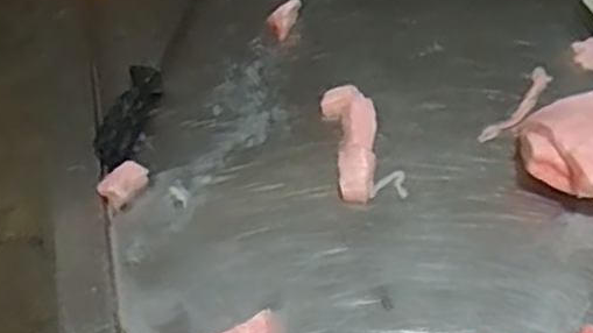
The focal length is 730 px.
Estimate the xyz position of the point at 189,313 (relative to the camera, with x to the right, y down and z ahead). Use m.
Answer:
(-0.100, 0.138, 0.681)

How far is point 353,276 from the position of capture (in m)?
0.702

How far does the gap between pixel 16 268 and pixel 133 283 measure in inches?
41.34

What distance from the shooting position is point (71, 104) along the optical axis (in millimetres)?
1852

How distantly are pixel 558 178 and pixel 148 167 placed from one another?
0.414m

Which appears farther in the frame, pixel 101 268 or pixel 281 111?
pixel 281 111

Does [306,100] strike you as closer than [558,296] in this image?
No

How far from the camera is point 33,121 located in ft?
6.004

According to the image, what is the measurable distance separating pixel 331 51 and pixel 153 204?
0.284 m

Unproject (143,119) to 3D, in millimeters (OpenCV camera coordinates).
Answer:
(-163, -50, 799)

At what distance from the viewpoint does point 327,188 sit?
0.760 meters

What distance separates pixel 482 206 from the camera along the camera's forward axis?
0.748 m

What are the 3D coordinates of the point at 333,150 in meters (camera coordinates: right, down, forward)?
(0.041, -0.016, 0.800)

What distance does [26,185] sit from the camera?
68.55 inches

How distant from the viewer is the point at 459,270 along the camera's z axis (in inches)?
27.54

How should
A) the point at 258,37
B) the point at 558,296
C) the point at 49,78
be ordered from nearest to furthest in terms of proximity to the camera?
the point at 558,296, the point at 258,37, the point at 49,78

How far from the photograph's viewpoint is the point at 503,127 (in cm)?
80.1

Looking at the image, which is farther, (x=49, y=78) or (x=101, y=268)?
(x=49, y=78)

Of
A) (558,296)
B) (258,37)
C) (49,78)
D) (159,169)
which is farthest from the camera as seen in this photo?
(49,78)

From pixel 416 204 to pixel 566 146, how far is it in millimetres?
157

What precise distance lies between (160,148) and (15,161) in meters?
1.118

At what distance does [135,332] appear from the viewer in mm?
665

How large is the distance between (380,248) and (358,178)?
0.254 feet
